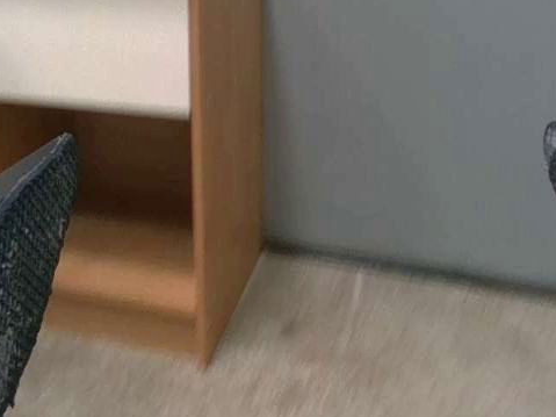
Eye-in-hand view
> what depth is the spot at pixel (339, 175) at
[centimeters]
approximately 96.0 cm
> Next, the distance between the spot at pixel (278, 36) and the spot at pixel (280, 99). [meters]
approximately 0.080 m
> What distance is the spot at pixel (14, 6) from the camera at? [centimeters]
approximately 71.8 cm
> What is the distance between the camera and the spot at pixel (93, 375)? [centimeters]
approximately 75.2 cm
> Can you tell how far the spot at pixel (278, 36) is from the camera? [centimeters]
approximately 92.8 cm
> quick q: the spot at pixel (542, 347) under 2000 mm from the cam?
yes
